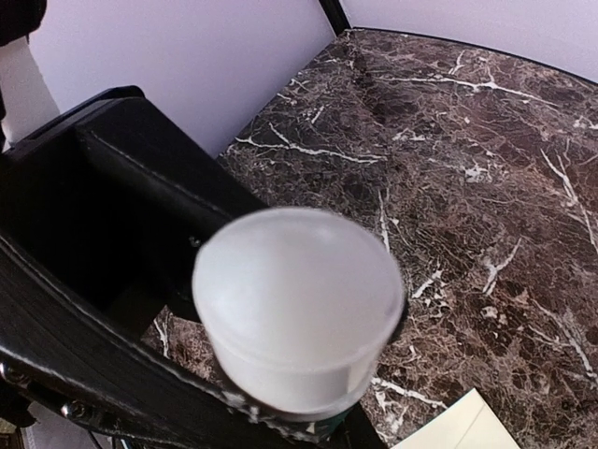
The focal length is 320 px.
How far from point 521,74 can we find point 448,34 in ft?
0.571

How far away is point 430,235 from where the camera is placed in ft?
1.043

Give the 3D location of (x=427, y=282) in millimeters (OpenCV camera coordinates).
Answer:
(137, 57, 297)

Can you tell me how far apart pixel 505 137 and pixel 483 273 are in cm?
17.9

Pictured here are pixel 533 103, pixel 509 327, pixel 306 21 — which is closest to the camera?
pixel 509 327

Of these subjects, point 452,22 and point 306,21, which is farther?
point 306,21

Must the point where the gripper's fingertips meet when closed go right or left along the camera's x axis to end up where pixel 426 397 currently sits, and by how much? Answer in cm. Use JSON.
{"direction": "right", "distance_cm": 12.3}

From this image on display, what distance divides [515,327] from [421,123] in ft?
0.915

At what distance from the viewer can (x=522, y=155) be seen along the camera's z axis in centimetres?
30.1

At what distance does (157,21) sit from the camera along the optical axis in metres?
0.414

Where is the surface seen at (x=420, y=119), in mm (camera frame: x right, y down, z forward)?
(176, -144, 396)

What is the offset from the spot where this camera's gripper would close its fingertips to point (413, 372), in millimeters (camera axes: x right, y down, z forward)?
(114, 85, 167)

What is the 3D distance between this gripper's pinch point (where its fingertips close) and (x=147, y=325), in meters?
0.051

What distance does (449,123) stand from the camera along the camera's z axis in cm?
37.0

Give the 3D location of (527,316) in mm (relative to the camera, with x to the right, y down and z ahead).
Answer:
(219, 84, 232)

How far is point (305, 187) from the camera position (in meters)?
0.430

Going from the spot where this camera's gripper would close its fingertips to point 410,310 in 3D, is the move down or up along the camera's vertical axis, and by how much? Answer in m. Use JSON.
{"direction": "down", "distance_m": 0.031}

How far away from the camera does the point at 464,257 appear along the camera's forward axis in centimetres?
28.9

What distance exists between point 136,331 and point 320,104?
1.590 feet

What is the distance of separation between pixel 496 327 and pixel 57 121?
331 mm

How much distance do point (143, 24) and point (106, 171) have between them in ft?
1.623

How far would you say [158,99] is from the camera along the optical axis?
0.480m

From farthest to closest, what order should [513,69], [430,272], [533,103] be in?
[513,69]
[533,103]
[430,272]

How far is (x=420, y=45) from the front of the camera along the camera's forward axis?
0.467 meters

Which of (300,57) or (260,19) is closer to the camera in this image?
(260,19)

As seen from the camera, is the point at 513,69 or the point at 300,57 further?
the point at 300,57

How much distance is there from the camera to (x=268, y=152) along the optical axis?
1.648 feet
